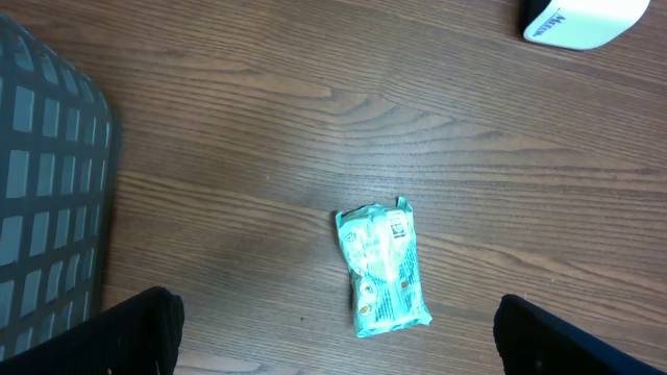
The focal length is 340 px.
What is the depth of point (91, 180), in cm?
26.3
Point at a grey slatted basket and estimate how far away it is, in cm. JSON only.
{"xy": [58, 121], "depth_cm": 21.3}
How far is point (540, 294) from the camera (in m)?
0.36
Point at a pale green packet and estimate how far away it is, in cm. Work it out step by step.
Pixel: (376, 227)
Edge pixels: (372, 205), (394, 329)
Size in the image = √((394 - 372)² + (329 - 205)²) = 126 px
Physical size ≈ 11.7 cm
Distance = focal length · physical size / size in the image = 340 · 11.7 / 126 = 31.6 cm
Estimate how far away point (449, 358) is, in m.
0.35
